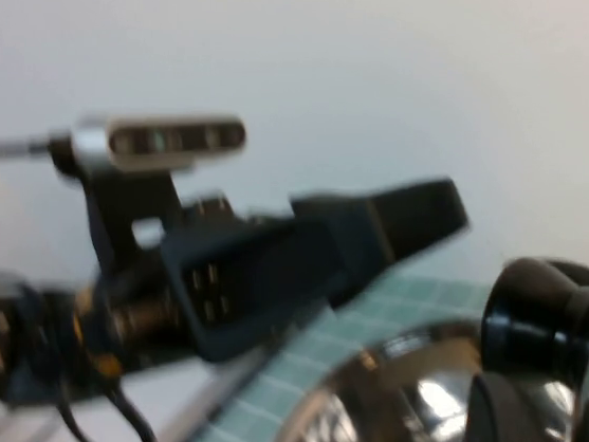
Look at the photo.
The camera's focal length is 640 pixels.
Of the surface at (x=398, y=5) and the surface at (x=418, y=263), which has the smaller depth? Reply in plain English.
It looks like the surface at (x=398, y=5) is nearer.
Give me the range from the camera to the surface at (x=168, y=346). Reply in plain English.
Roughly 24.2 centimeters from the viewpoint.
Estimate depth: the surface at (x=470, y=356). Reply in plain English.
The surface at (x=470, y=356) sits about 47.6 centimeters away.
Is the camera closer to the surface at (x=182, y=91) than to the surface at (x=372, y=413)? (Y/N)
N.
Is the surface at (x=192, y=95) less than 100 centimeters from the camera? (Y/N)
Y.
